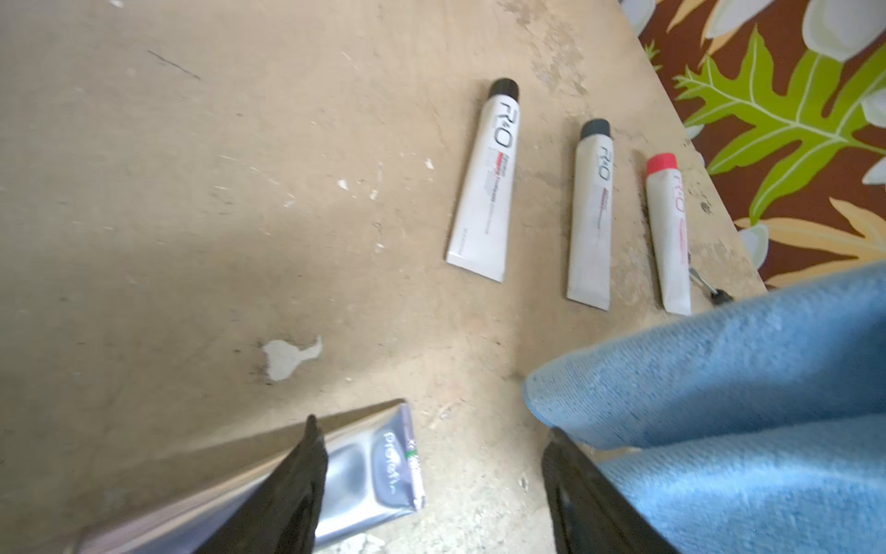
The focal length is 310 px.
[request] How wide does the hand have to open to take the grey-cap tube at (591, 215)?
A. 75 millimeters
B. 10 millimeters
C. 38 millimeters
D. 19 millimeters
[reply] C
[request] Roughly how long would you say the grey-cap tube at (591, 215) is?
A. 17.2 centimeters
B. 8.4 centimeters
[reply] A
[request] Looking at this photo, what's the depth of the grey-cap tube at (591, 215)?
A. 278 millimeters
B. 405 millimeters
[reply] A
